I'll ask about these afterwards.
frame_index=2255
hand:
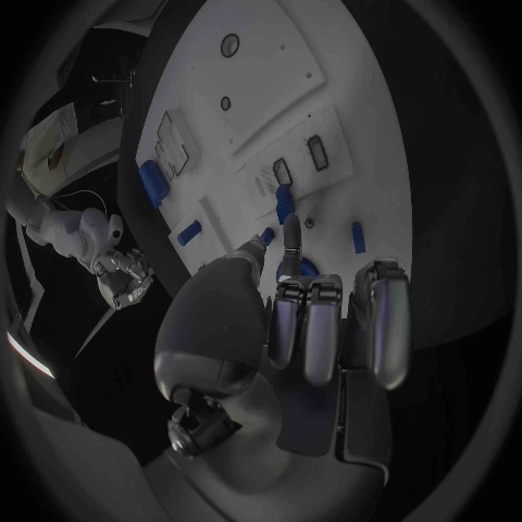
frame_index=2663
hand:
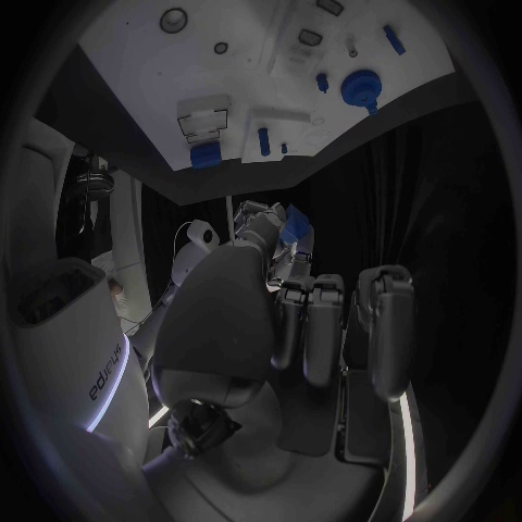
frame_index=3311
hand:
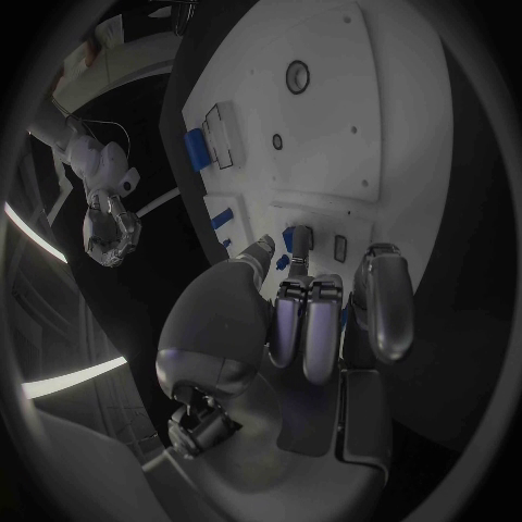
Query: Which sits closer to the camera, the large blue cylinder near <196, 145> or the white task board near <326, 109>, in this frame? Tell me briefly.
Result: The white task board is nearer.
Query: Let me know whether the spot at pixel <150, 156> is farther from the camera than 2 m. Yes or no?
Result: No
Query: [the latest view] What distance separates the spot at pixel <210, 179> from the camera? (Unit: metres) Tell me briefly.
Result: 0.267 m.
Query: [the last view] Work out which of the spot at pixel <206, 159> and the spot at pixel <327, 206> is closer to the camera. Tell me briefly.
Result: The spot at pixel <327, 206> is closest.
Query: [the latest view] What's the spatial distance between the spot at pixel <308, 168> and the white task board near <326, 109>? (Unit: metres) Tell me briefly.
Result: Approximately 0.042 m.
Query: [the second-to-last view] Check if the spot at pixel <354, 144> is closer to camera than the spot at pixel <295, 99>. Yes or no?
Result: No
